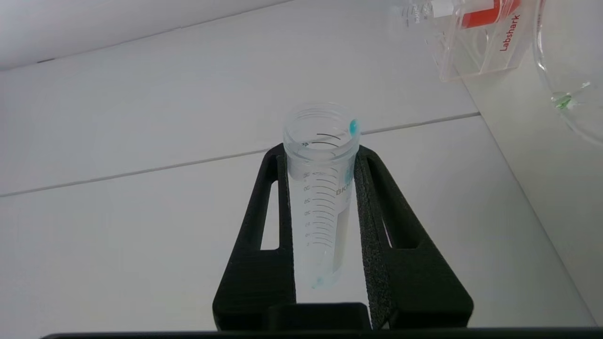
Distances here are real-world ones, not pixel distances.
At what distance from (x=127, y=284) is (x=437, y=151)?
43.5cm

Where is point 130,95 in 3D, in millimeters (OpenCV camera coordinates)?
(-324, -138, 581)

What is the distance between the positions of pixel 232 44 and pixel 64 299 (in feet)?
1.625

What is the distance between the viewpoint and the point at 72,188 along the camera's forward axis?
489 mm

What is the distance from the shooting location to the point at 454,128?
15.94 inches

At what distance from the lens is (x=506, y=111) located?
0.348 m

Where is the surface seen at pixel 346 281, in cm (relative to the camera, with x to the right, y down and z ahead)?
(5.1, 12.3, 32.6)

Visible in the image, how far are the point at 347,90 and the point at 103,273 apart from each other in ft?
1.427

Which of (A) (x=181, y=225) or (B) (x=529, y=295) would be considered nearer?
(B) (x=529, y=295)

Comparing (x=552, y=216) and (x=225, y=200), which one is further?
(x=225, y=200)

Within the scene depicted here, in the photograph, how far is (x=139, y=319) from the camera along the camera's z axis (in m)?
0.360

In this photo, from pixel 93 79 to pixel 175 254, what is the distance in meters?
0.471

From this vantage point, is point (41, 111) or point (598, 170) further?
point (41, 111)

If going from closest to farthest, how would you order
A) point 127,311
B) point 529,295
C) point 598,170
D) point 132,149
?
point 598,170, point 529,295, point 127,311, point 132,149

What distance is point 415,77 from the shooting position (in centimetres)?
46.5

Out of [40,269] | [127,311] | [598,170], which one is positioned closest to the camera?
[598,170]

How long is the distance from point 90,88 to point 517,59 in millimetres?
722

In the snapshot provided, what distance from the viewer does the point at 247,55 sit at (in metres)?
0.572

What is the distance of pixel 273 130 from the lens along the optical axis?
1.535 ft

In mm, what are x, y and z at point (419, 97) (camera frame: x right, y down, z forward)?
(177, -102, 442)

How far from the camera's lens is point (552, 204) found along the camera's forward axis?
32.1 centimetres

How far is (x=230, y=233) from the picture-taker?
393 mm

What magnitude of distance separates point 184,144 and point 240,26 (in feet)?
0.964
